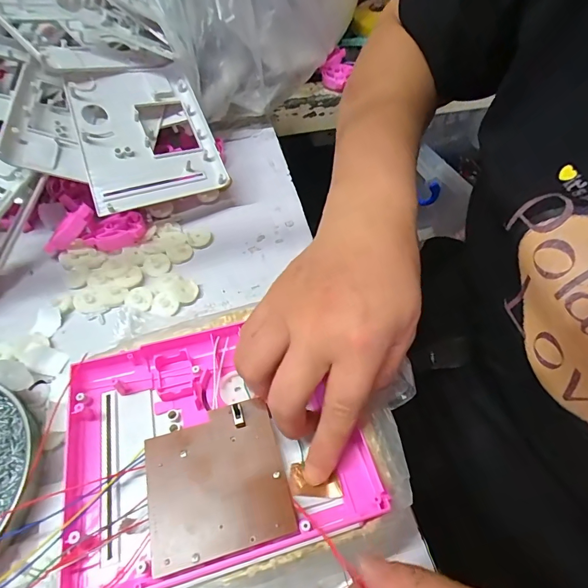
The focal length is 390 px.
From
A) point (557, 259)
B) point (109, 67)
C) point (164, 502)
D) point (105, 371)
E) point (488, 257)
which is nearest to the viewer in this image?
point (557, 259)

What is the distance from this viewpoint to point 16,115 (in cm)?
33.1

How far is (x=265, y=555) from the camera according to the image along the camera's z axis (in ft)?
0.622

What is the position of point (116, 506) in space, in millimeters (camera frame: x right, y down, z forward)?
(-97, 116, 213)

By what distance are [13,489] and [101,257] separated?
195 millimetres

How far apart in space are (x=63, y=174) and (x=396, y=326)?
1.014 feet

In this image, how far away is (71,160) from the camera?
344mm

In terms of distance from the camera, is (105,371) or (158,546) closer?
(158,546)

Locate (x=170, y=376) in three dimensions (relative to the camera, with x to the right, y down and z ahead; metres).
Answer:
(-0.081, 0.054, 0.256)

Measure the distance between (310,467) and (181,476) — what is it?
7.2cm

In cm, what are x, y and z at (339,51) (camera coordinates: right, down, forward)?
(6.4, -34.4, 55.2)

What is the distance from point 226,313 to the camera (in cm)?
27.3

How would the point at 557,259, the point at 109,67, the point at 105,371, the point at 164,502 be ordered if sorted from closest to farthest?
the point at 557,259, the point at 164,502, the point at 105,371, the point at 109,67

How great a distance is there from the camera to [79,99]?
0.352m

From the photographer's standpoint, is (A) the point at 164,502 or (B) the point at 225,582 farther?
(A) the point at 164,502

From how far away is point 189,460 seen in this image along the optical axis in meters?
0.219

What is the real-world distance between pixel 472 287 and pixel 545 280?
118mm

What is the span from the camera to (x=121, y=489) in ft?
0.713

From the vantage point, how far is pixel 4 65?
14.58 inches

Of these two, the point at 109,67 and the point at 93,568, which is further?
the point at 109,67

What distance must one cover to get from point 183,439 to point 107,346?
0.393ft

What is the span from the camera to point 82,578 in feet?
0.622

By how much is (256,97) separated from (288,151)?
0.090 m
